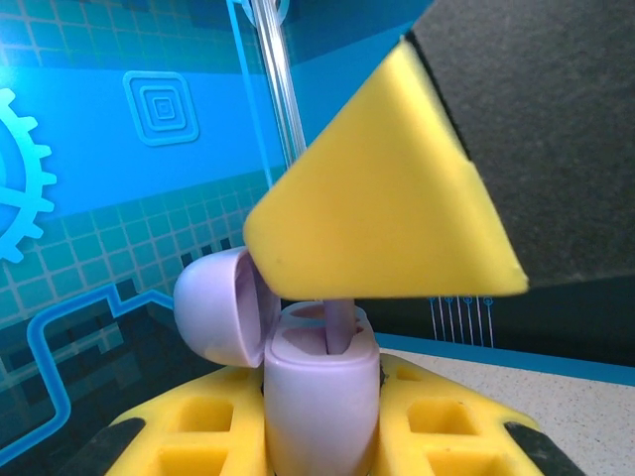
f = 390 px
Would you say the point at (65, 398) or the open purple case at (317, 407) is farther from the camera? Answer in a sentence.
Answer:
The point at (65, 398) is the farther one.
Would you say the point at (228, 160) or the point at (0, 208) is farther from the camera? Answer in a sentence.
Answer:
The point at (228, 160) is the farther one.
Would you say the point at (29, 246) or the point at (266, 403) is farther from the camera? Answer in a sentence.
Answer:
The point at (29, 246) is the farther one.
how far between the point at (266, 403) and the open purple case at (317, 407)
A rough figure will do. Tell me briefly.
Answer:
Around 1 centimetre.
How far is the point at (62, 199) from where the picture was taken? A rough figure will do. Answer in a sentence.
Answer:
The depth is 51 centimetres.
